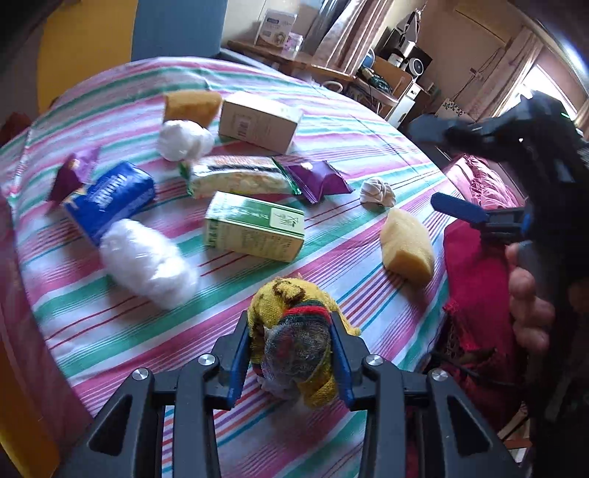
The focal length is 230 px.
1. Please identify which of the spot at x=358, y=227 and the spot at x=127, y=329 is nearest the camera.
spot at x=127, y=329
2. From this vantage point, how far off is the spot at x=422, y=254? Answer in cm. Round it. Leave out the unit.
20
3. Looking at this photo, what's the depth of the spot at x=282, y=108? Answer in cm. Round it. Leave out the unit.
25
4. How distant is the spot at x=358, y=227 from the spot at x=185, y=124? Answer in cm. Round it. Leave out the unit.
21
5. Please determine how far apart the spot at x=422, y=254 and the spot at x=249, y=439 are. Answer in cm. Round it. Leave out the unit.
22
